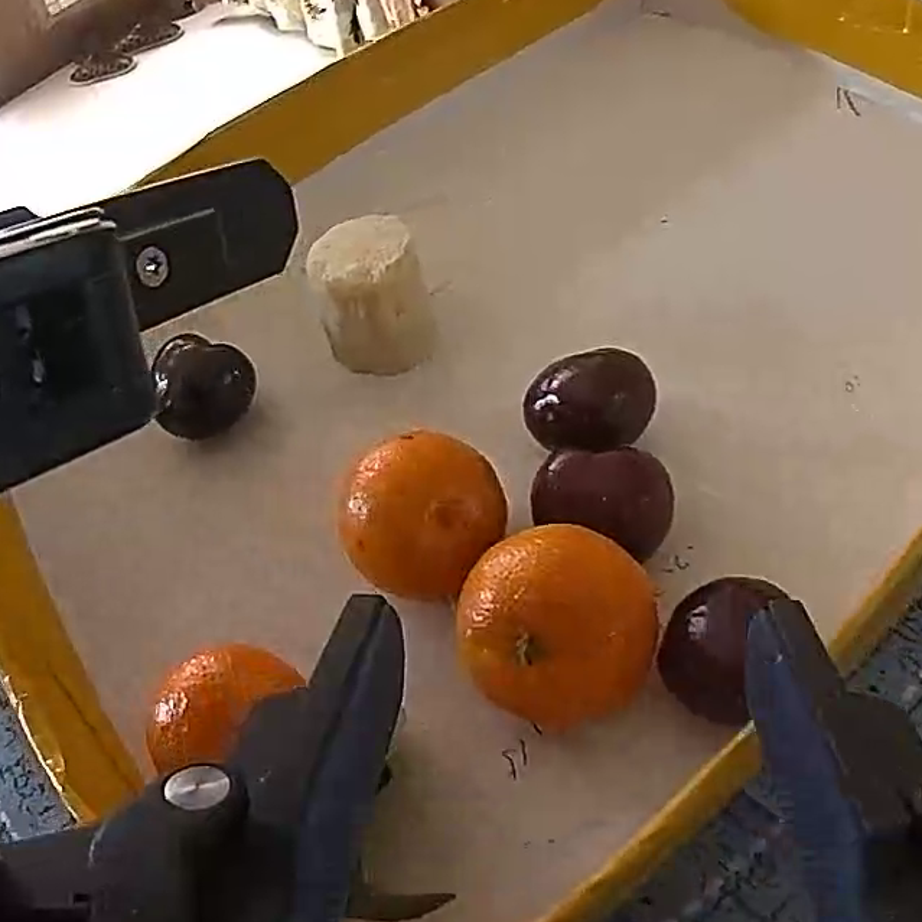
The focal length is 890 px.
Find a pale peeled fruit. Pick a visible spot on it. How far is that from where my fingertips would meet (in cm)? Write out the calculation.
Where the fingertips would meet: pixel (577, 633), depth ≈ 12.9 cm
Pale peeled fruit: pixel (362, 269), depth ≈ 21.5 cm
Ahead = object depth − fingertip depth = 21.5 − 12.9 = 8.6 cm
Right of the fingertips ≈ -5.2 cm
Down from the fingertips ≈ -6.6 cm
Distance = √(ahead² + right² + down²) = √(8.6² + (-5.2)² + (-6.6)²) = 12.0 cm
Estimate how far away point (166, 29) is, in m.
2.424
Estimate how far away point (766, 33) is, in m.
0.315
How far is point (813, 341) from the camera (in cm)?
22.6
